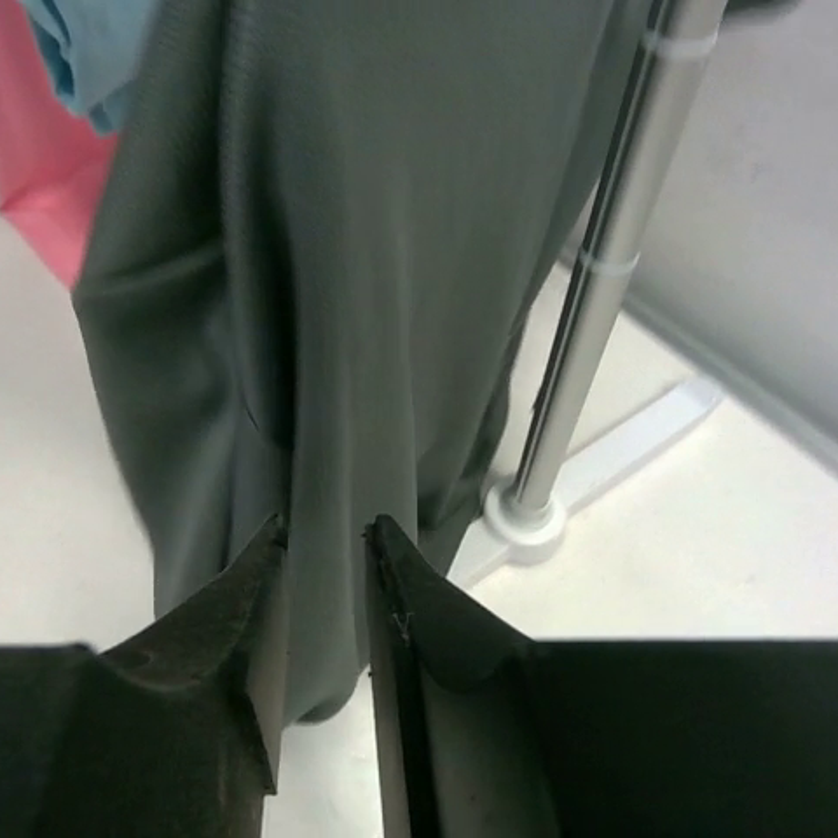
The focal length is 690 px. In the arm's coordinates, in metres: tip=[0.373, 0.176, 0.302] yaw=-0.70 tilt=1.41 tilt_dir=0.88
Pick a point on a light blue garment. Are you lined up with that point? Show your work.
Light blue garment: at (88, 39)
Spot straight below the gripper: (351, 744)
Offset right in the image ~ -0.147 m
Offset up in the image ~ 0.358 m
Image right, in the arm's axes = (cos(yaw), sin(yaw)) = (cos(-0.70), sin(-0.70)) = (0.765, -0.644)
Image up, in the arm's axes = (-sin(yaw), cos(yaw)) = (0.644, 0.765)
Move = offset right * image right + offset up * image up = -0.147 * (0.765, -0.644) + 0.358 * (0.644, 0.765) = (0.118, 0.369) m
Target = tip + move = (0.373, 0.176) + (0.118, 0.369) = (0.491, 0.545) m
Length of the move = sqrt(0.118**2 + 0.369**2) = 0.387 m
Lined up (within 0.02 m)? 0.387 >= 0.02, so no
